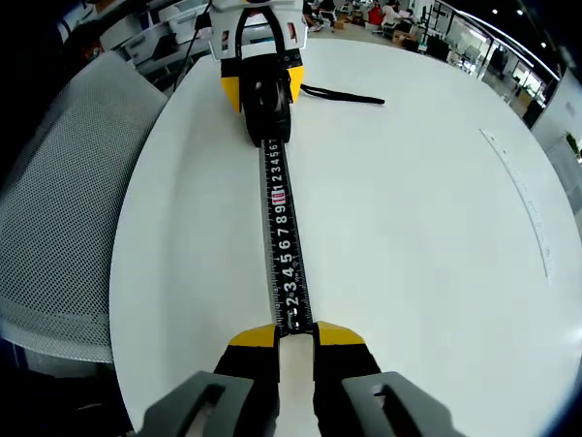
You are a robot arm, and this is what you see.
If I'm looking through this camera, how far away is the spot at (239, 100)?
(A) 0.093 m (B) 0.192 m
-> B
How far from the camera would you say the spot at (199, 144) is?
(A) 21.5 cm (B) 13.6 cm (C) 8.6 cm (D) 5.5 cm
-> A
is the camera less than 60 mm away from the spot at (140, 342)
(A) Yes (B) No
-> B
